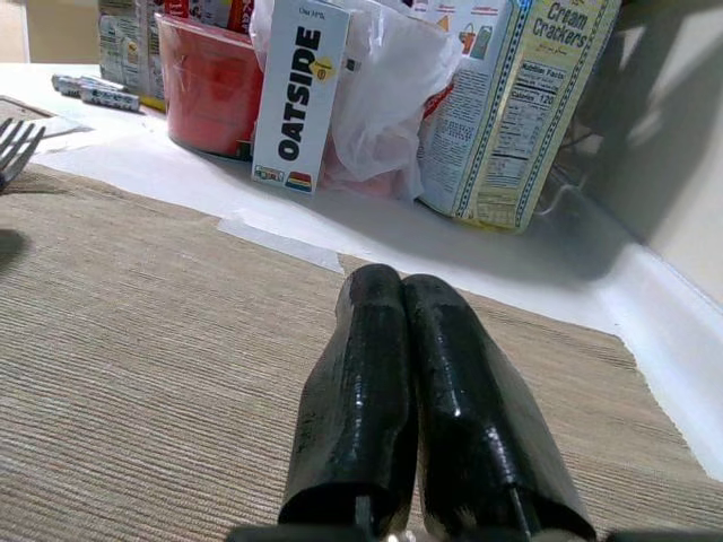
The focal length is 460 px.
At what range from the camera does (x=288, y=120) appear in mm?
288

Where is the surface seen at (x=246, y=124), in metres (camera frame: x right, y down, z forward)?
(-0.082, -0.100, 0.324)

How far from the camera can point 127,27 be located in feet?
1.334

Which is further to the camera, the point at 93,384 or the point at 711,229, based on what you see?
the point at 711,229

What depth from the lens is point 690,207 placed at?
242mm

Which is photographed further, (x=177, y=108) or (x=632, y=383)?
(x=177, y=108)

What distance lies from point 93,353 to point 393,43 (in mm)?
226

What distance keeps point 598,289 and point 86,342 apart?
10.16 inches

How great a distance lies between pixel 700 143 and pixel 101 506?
31.1 centimetres

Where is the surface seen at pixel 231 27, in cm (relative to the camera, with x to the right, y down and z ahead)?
(-11.4, -20.8, 39.5)

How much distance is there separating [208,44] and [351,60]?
10.2 centimetres

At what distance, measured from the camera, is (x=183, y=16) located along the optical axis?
0.378 meters

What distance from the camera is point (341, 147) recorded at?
300 millimetres

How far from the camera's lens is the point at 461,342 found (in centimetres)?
6.7

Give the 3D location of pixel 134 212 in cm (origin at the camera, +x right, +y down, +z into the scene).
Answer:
(-11.1, -2.5, 22.0)

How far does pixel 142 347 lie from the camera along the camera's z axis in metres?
0.139

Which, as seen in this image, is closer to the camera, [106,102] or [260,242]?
[260,242]

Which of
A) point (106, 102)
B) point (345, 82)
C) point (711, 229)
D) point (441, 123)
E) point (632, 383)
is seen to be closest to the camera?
point (632, 383)

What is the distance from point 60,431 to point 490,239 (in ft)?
0.866

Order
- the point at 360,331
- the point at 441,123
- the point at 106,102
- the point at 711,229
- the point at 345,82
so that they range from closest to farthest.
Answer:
the point at 360,331 → the point at 711,229 → the point at 345,82 → the point at 441,123 → the point at 106,102

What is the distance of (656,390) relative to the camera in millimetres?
187

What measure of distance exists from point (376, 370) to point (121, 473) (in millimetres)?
77

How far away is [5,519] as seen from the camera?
0.089m
